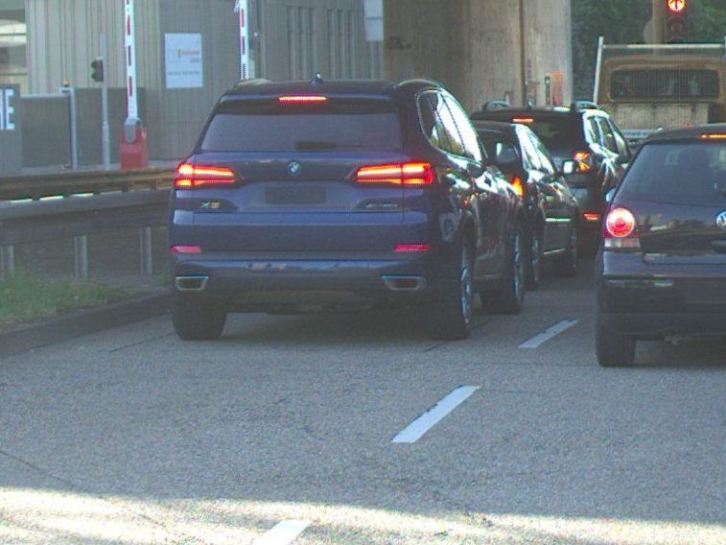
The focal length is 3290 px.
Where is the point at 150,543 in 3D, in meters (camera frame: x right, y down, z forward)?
(-0.73, 0.93, 11.39)

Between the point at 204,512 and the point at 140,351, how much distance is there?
8059 millimetres

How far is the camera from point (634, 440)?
591 inches

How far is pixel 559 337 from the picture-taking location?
2147cm

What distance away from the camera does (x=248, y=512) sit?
12.3 m

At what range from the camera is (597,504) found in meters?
12.6

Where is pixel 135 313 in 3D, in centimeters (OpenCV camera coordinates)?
(-162, 29, 2352)

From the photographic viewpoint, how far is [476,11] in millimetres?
45123

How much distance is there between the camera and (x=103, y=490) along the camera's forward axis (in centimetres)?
1301

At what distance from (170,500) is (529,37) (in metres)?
35.2

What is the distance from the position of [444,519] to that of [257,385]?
5.86 metres

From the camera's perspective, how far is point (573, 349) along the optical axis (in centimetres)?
2024

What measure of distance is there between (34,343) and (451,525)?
30.1ft

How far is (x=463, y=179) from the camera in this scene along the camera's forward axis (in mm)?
21336

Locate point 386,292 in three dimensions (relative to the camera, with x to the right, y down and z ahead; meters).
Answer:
(0.16, 0.13, 21.31)

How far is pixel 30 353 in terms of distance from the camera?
67.0 ft
